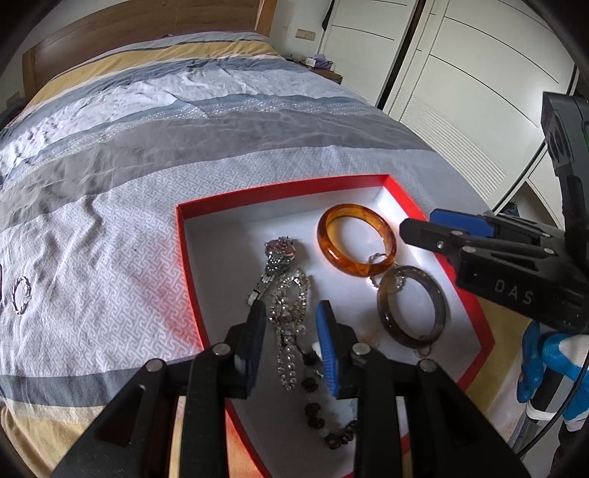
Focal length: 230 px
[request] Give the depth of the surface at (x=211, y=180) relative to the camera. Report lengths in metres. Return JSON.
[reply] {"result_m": 0.205}
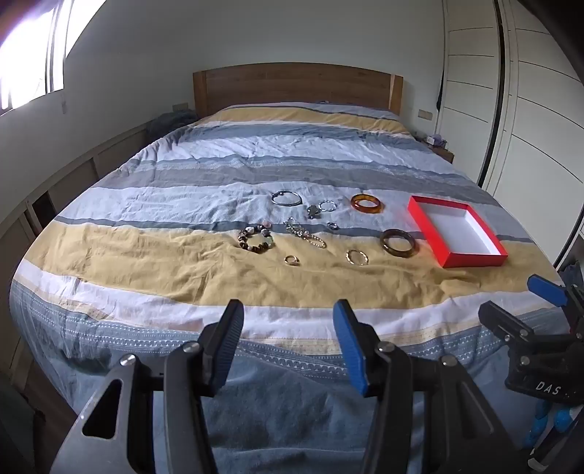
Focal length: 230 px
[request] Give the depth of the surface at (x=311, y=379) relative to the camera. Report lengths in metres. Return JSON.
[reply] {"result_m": 0.214}
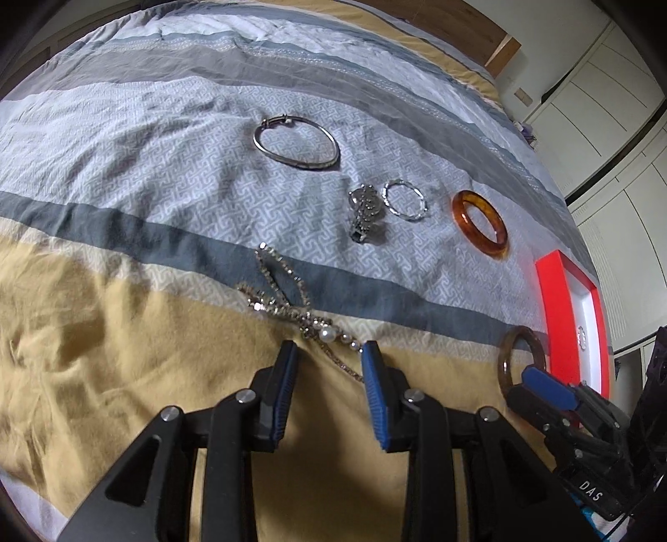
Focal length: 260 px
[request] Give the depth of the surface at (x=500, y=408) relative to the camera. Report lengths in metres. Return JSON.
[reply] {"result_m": 0.144}
